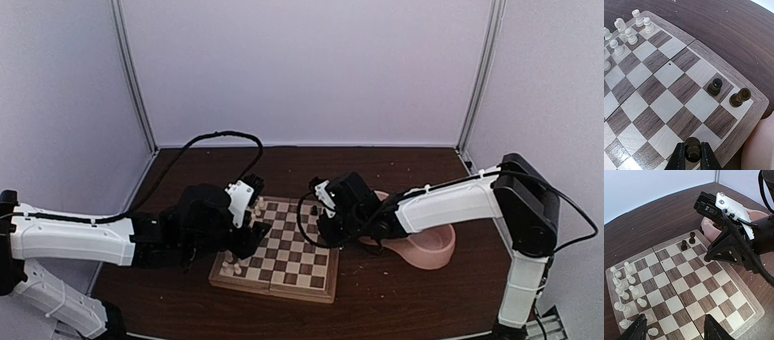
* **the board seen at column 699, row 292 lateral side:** Right
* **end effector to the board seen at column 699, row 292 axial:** 0.122 m
